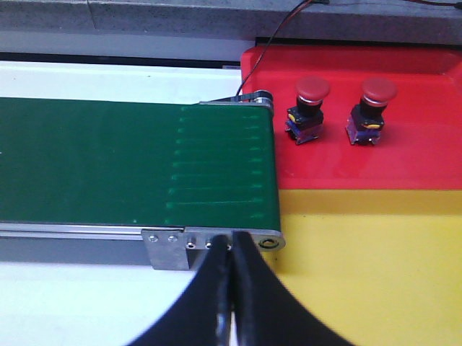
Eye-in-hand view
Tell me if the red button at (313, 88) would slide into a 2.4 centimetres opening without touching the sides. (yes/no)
no
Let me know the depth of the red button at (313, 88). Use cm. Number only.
38.0
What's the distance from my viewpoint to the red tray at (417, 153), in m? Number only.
0.424
